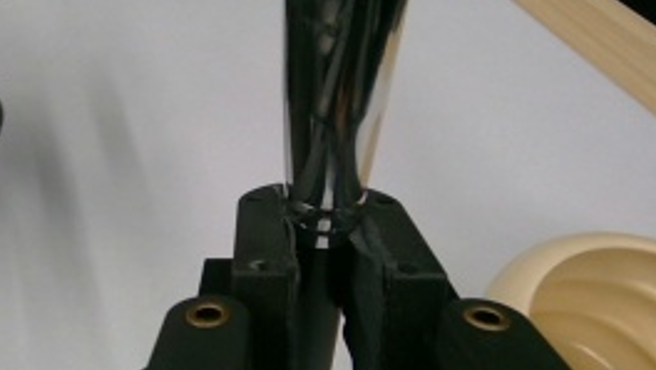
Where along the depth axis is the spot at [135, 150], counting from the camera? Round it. The spot at [135, 150] sits about 0.36 metres away.
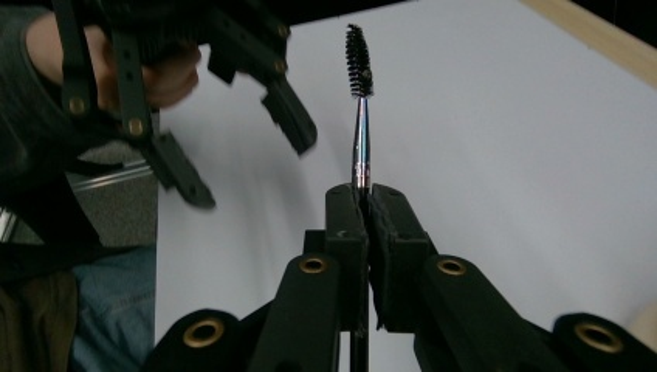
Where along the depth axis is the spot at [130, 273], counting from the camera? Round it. The spot at [130, 273] sits about 0.38 metres away.
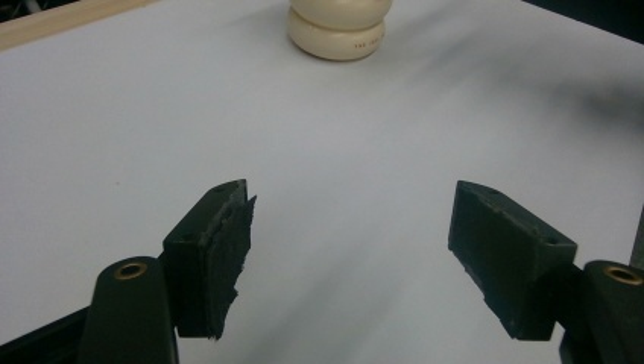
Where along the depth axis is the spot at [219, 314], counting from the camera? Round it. The spot at [219, 314] sits about 0.07 metres away.
